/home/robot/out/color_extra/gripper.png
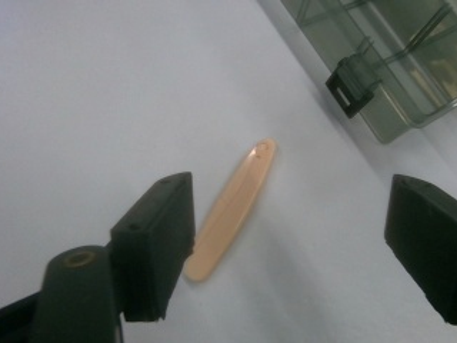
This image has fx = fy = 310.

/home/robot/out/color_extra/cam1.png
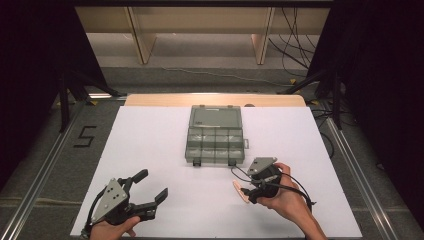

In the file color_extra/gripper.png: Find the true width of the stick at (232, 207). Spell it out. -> Two centimetres
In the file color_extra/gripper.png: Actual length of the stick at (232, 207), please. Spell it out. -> Eight centimetres
